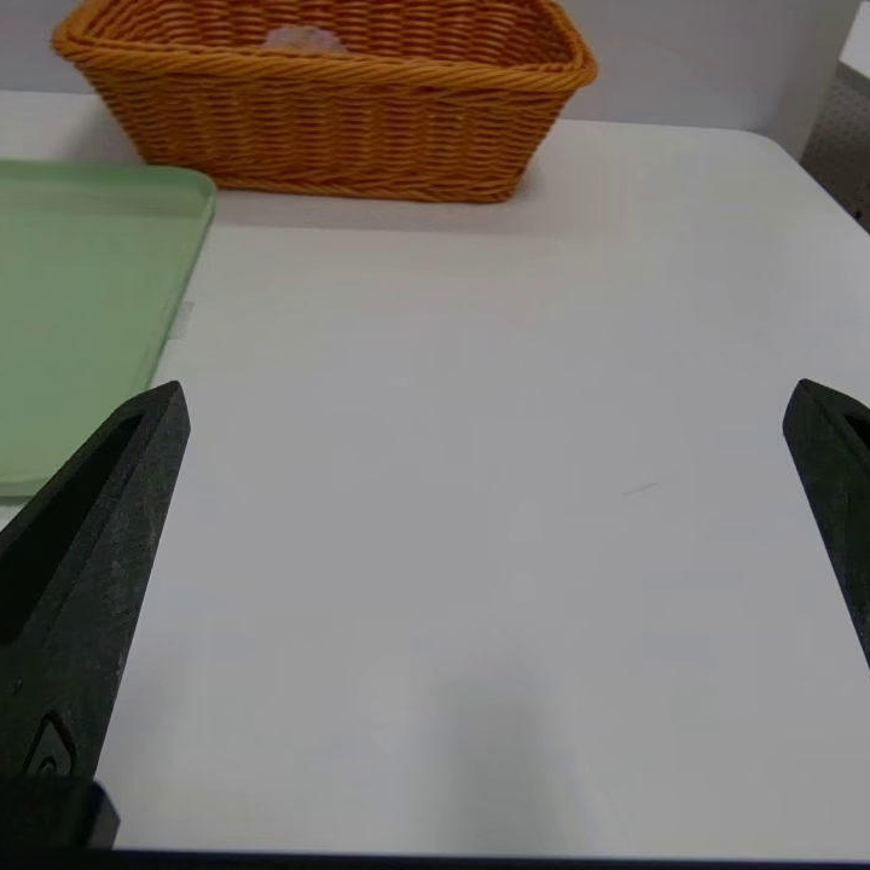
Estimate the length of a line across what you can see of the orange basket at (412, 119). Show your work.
Actual span ≈ 25.3 cm
Edges: (105, 100), (567, 100)
Span in the image = 567 - 105 = 462 px
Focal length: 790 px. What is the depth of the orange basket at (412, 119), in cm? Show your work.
Depth = focal length * actual span / span in the image = 790 * 25.3 / 462 = 43.3 cm
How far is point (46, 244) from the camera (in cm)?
40.9
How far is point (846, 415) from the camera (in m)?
0.105
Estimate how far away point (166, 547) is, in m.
0.263
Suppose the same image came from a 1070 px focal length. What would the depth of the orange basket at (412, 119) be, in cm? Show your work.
Depth = focal length * actual span / span in the image = 1070 * 25.3 / 462 = 58.6 cm
